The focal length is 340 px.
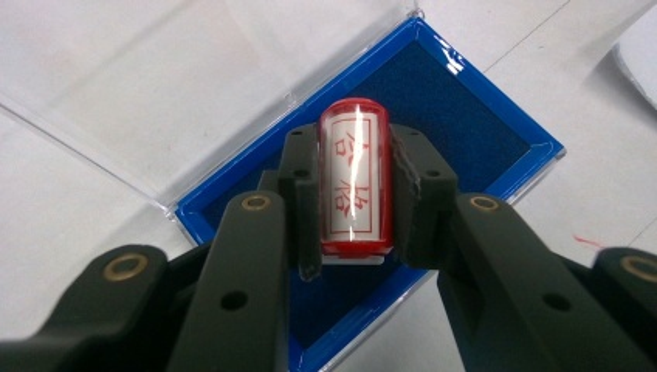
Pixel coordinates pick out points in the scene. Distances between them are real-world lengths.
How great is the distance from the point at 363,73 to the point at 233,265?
10.7 cm

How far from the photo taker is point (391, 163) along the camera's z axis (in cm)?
10.5

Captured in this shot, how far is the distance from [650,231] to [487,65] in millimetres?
94

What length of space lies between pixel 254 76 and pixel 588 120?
152 mm

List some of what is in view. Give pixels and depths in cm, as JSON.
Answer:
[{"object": "red cylindrical stamp", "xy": [354, 182], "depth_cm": 9.9}, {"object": "open blue ink-pad case", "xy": [471, 117], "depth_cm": 13.5}]

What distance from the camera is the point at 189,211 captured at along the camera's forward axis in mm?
132

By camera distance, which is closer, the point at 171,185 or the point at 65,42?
the point at 171,185

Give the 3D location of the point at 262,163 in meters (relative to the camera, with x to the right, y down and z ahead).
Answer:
(-0.026, -0.009, 0.137)

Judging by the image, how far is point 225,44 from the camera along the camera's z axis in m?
0.168

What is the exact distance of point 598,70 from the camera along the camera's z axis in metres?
0.150

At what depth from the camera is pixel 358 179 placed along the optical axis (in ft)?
0.326

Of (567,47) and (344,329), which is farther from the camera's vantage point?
(567,47)

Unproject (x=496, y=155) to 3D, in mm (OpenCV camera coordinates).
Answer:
(66, -12, 131)

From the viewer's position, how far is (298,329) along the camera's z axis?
0.121 m

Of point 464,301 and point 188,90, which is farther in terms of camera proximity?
point 188,90

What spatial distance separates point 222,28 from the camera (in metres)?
0.170

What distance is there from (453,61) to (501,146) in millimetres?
41

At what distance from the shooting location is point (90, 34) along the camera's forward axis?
17.5cm
